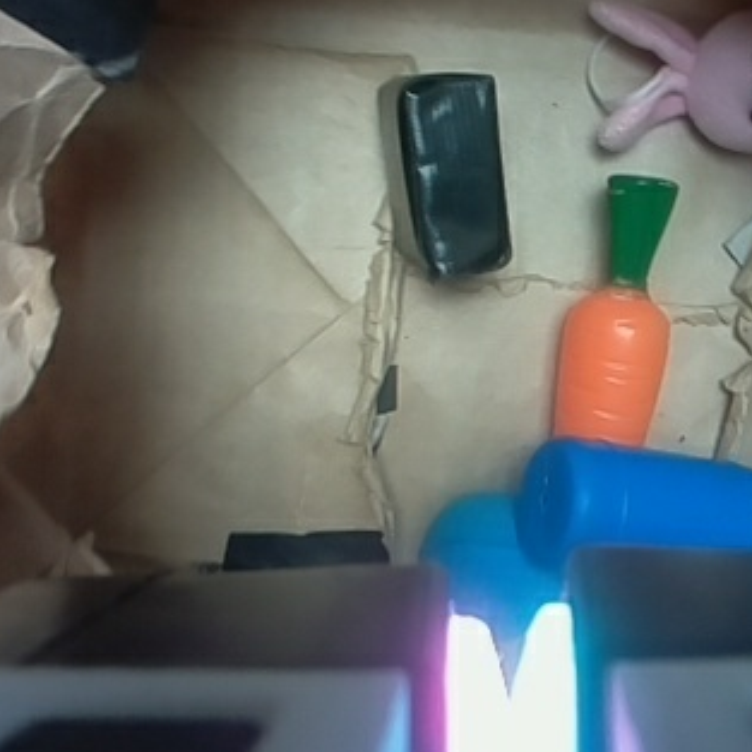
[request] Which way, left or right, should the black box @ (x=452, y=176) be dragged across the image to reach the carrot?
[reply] right
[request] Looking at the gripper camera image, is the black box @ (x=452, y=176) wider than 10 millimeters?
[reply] yep
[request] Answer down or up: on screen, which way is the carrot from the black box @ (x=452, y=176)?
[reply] down
